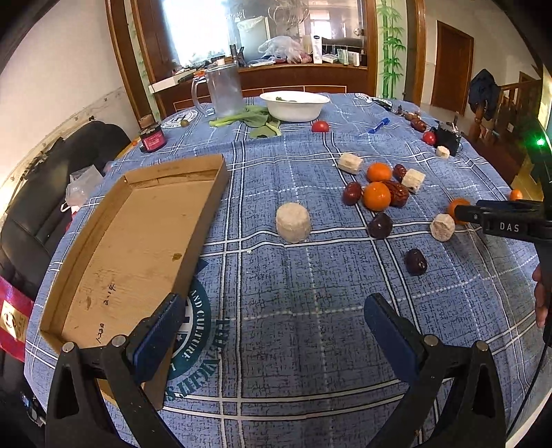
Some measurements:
The image puts point <253, 145> at a depth of 340 mm.
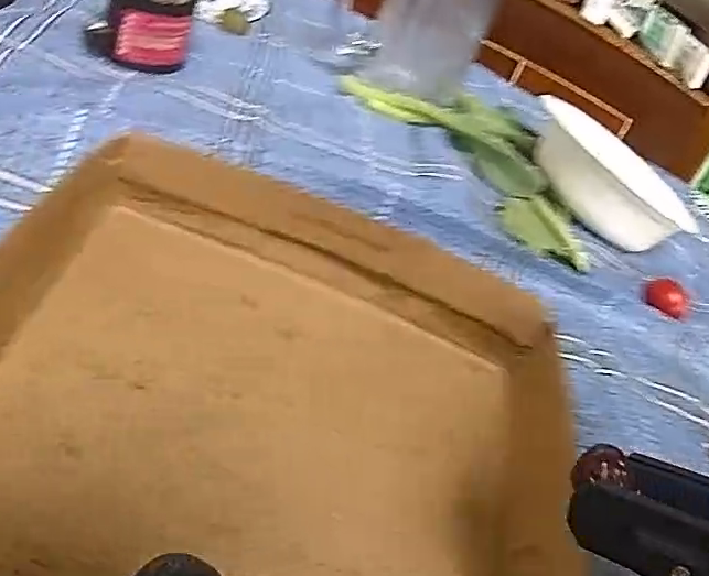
The image puts point <100, 571> at a depth of 161 mm.
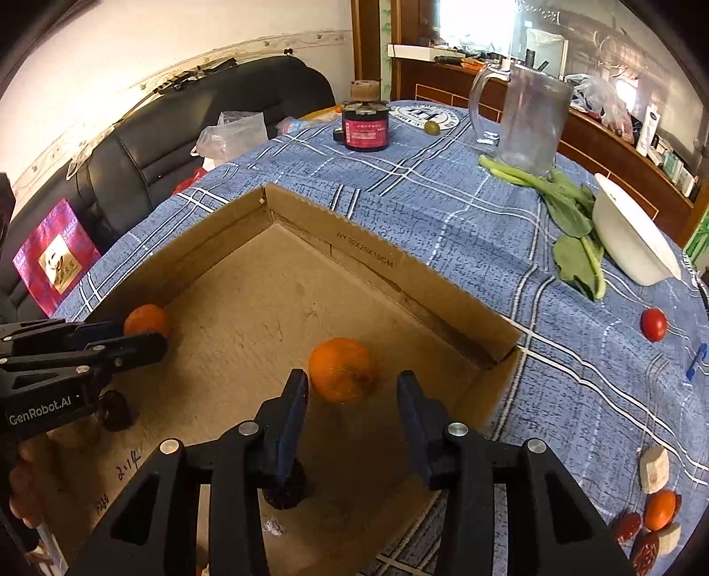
The image puts point <564, 301> at a depth of 154 mm.
